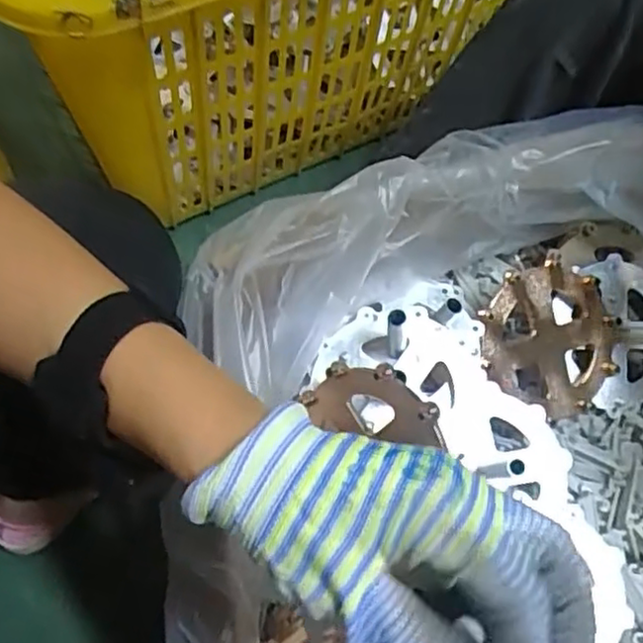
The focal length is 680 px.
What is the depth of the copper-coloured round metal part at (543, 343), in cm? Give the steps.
Endpoints: (497, 292), (614, 374)
Physical size: about 12.4 cm
Size in pixels = sqrt((614 - 497)^2 + (374 - 292)^2) = 143 px
Depth = focal length * physical size / size in pixels = 680 * 12.4 / 143 = 59.0 cm
